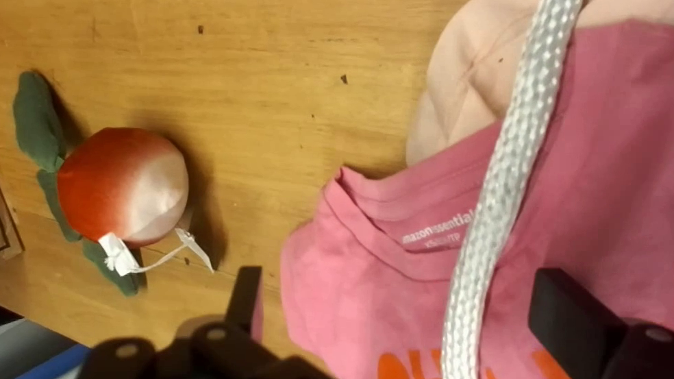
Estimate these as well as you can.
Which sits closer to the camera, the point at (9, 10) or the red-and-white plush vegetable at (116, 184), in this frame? the red-and-white plush vegetable at (116, 184)
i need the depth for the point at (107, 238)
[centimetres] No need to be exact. 29 cm
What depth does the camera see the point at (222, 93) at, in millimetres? 295 mm
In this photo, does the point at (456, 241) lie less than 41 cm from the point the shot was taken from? yep
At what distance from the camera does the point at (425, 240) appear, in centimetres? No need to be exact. 21 cm
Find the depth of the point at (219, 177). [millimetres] 321 mm
